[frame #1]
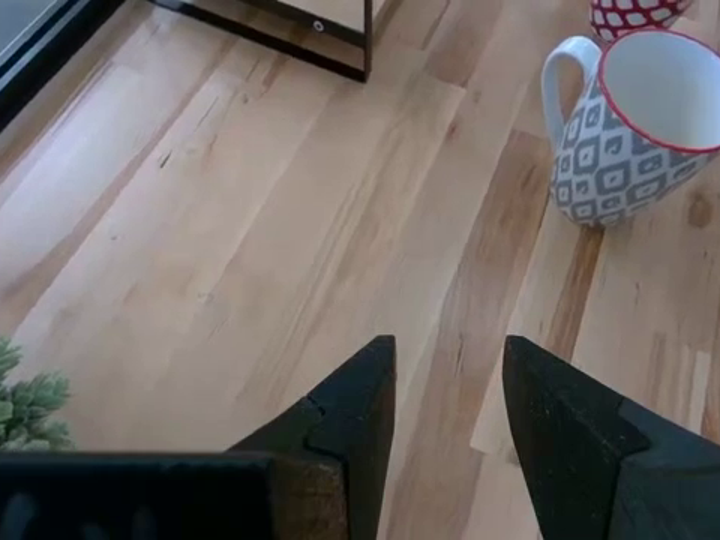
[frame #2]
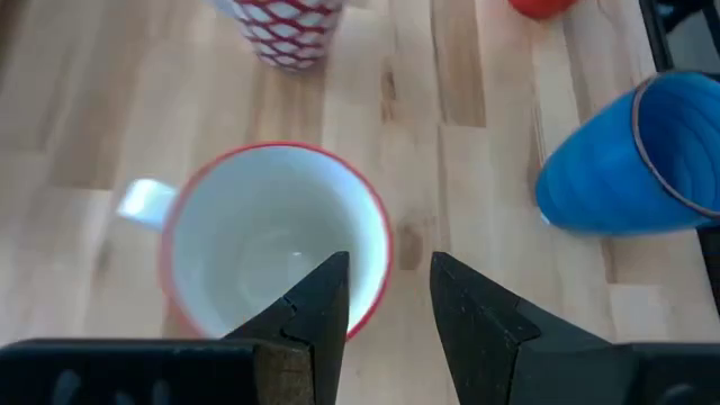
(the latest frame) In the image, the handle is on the left.
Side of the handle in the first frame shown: right.
